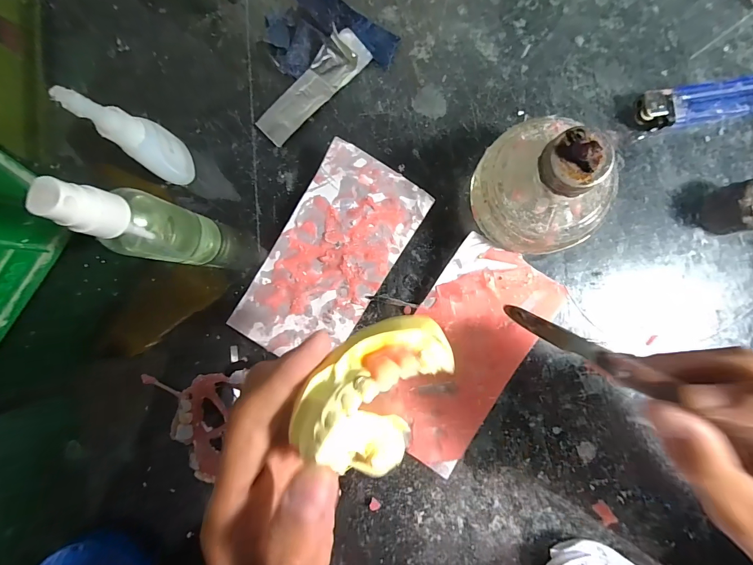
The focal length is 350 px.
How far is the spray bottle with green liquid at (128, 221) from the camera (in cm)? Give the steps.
Edges: (25, 207), (229, 238)
Actual size ≈ 11.1 cm
Size in the image = sqrt((229 - 25)^2 + (238 - 207)^2) = 206 px
Depth = focal length * actual size / size in the image = 350 * 11.1 / 206 = 18.9 cm
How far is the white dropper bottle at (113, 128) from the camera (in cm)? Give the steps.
Edges: (59, 85), (192, 182)
Actual size ≈ 9.5 cm
Size in the image = sqrt((192 - 59)^2 + (182 - 85)^2) = 165 px
Depth = focal length * actual size / size in the image = 350 * 9.5 / 165 = 20.2 cm
